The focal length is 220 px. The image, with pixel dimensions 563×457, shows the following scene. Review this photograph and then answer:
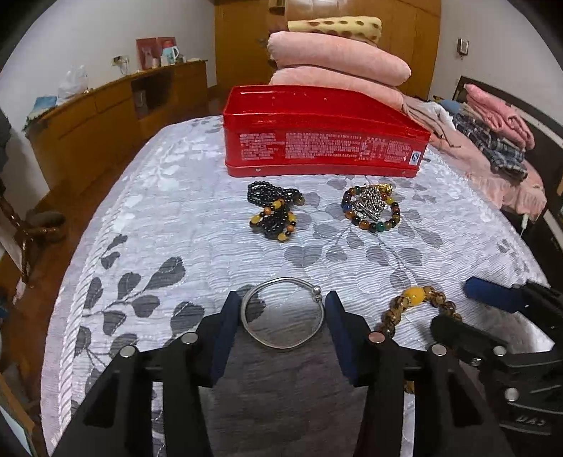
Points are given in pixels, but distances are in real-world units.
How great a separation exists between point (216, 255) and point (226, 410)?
0.102 meters

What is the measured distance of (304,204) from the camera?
19.2 centimetres

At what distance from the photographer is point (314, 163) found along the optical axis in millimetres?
221

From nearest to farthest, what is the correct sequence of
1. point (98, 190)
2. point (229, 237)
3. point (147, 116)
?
point (229, 237) → point (98, 190) → point (147, 116)

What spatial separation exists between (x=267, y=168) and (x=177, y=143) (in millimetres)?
180

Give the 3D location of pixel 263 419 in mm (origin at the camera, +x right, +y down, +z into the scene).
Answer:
(-9, 92, 75)

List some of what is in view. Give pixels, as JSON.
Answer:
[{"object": "silver bangle", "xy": [283, 314]}]

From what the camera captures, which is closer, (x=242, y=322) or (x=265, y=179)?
(x=242, y=322)

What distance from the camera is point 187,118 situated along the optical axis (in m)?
1.923

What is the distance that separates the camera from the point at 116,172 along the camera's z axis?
3.798 feet

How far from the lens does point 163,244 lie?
0.501 feet

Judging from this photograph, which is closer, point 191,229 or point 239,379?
point 239,379

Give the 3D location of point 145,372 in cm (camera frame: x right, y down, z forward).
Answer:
(-4.8, 5.0, 5.3)

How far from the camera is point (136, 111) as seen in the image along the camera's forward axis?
1.315 metres

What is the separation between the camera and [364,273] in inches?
5.58

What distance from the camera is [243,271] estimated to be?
5.51 inches

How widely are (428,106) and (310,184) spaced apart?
45.43 inches

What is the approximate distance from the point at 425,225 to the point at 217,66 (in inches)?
166.00
